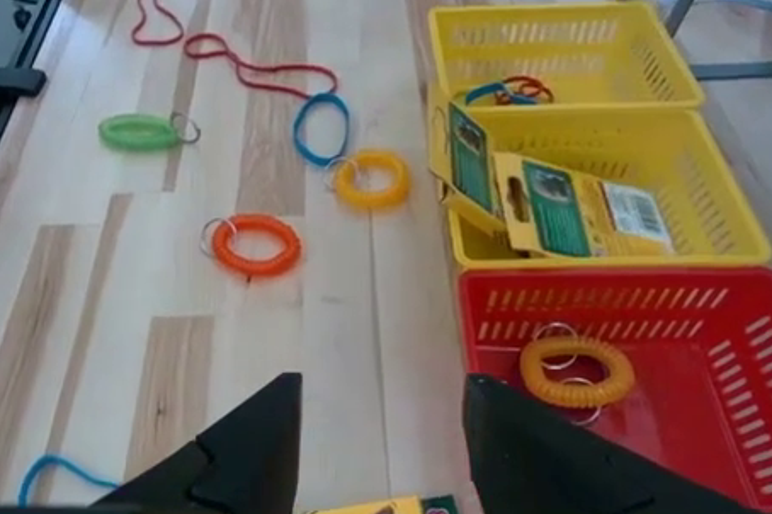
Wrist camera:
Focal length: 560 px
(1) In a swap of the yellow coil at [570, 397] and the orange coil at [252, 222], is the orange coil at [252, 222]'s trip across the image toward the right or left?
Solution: Right.
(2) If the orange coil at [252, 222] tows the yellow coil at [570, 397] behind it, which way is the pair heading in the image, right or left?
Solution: Left.
